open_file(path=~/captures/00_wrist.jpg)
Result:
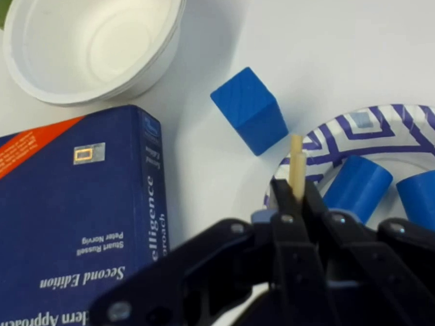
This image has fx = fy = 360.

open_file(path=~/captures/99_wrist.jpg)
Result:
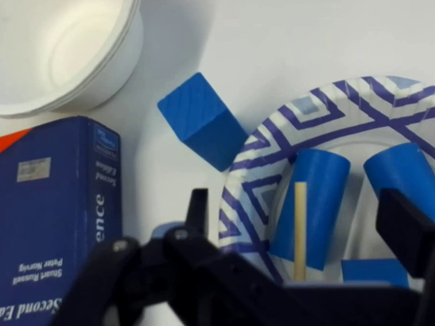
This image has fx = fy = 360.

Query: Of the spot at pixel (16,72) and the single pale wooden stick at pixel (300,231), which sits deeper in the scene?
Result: spot at pixel (16,72)
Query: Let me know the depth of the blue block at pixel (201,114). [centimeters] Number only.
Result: 18.0
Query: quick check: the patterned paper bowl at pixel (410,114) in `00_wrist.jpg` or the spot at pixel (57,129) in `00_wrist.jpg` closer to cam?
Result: patterned paper bowl at pixel (410,114) in `00_wrist.jpg`
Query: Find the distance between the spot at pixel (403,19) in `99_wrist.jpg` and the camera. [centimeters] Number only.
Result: 22.0
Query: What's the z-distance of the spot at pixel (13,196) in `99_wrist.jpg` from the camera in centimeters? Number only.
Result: 22.4
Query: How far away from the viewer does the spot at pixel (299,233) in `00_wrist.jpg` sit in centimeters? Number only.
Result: 11.7
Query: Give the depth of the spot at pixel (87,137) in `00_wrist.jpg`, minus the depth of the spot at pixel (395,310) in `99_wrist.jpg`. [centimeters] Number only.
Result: 16.7
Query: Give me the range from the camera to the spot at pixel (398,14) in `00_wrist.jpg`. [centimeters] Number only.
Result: 25.1
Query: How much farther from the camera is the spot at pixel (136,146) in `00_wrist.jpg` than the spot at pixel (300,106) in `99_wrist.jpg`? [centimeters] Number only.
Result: 6.5
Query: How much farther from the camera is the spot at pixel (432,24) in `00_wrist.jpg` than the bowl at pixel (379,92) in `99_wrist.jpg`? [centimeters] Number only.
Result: 7.3
